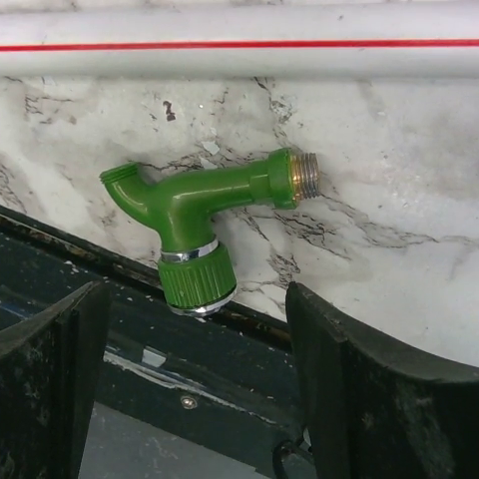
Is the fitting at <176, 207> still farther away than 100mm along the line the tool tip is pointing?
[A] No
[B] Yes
A
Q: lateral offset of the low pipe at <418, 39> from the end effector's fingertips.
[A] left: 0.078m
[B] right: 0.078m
B
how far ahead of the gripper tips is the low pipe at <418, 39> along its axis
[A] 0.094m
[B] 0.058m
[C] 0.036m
B
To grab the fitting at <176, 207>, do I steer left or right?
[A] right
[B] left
B
